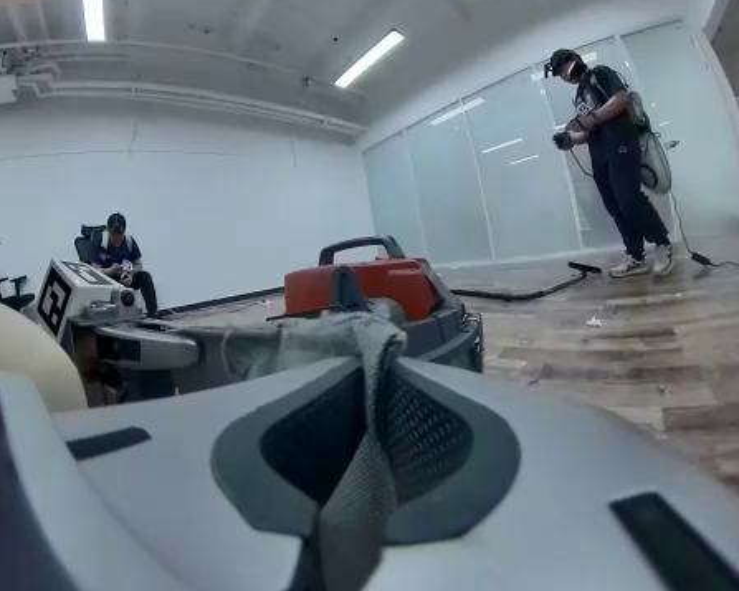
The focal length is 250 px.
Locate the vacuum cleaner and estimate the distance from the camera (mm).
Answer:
(377, 287), 309 mm

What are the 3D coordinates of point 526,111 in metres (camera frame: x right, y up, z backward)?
(2.038, 2.232, -2.290)

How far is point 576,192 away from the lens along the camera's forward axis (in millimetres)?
2262

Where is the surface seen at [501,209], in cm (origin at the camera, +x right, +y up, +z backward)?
(180.3, 110.4, -298.7)

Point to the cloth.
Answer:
[336,345]

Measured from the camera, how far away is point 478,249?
3.40m

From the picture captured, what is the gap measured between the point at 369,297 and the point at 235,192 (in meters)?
3.96

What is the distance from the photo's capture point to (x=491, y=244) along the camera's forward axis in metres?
3.24

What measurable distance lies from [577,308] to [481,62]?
3612mm

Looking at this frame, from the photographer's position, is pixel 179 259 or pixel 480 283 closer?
pixel 480 283

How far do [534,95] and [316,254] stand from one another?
4.10m

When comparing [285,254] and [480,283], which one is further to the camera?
[285,254]

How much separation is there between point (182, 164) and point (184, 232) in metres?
1.01

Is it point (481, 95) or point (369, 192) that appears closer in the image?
point (481, 95)

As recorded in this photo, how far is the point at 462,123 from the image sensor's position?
9.712 ft

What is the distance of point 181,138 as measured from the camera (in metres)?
2.67

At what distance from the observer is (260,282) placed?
12.236 feet

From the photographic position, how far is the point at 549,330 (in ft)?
3.26

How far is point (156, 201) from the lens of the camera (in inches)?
103.92
